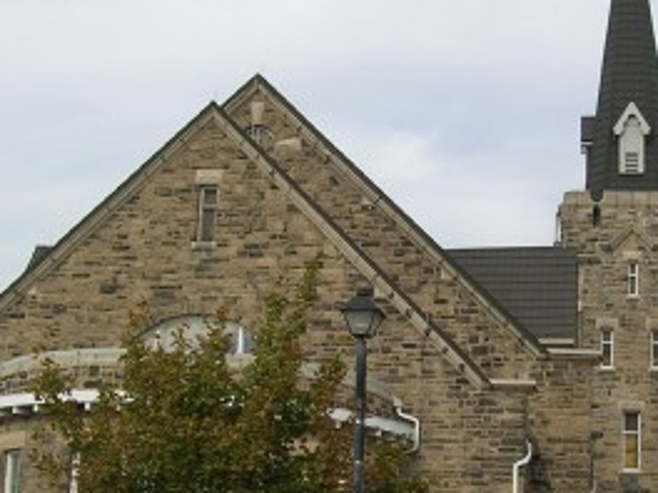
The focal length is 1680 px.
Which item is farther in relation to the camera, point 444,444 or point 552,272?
point 552,272

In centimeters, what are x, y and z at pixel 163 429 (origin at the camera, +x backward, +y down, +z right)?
(-1970, 215, -193)

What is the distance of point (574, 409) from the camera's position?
3335cm

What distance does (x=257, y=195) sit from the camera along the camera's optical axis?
1168 inches

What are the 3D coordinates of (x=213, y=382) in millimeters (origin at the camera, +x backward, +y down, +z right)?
(-20190, 1632, -1386)

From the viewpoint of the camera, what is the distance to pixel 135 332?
21356mm

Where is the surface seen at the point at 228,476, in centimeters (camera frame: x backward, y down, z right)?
(-1965, 270, -118)

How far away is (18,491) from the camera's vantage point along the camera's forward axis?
28.5m

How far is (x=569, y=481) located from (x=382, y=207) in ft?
21.8

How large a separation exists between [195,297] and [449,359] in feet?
14.9

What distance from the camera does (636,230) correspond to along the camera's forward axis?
5307cm

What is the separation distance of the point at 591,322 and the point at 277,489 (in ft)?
107

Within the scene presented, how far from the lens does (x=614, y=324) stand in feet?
170

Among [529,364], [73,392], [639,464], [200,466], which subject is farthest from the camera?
[639,464]

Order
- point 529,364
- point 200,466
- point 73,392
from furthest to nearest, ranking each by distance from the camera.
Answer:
point 529,364, point 73,392, point 200,466

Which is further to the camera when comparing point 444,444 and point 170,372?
point 444,444

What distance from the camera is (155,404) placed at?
20.2 meters

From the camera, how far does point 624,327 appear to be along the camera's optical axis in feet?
170

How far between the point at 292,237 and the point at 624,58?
31.2 m

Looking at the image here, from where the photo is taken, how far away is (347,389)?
26812 mm

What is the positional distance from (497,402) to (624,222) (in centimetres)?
2592

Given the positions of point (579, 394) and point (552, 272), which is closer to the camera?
point (579, 394)

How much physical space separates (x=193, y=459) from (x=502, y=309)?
44.7 ft
